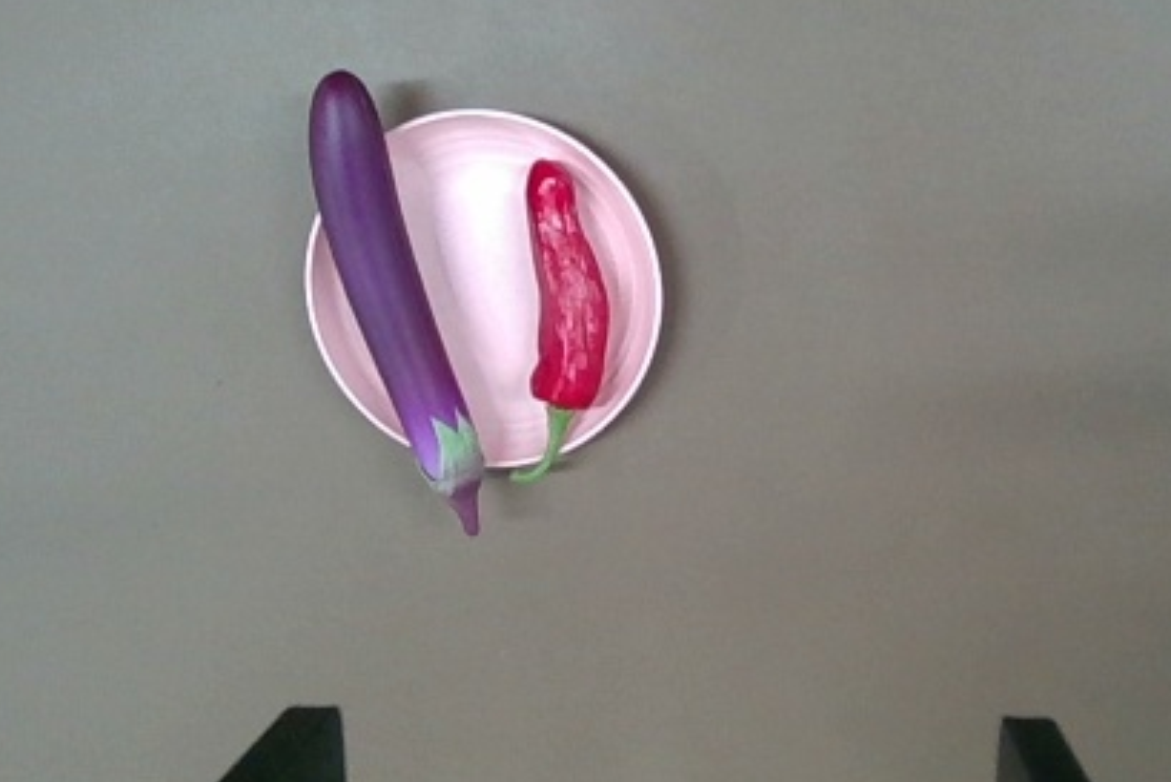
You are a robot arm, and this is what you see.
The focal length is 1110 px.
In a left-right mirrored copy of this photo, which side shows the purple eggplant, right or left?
Right.
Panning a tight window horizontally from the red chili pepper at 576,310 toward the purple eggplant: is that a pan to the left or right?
Left.
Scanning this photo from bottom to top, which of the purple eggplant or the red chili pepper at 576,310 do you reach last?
The purple eggplant.
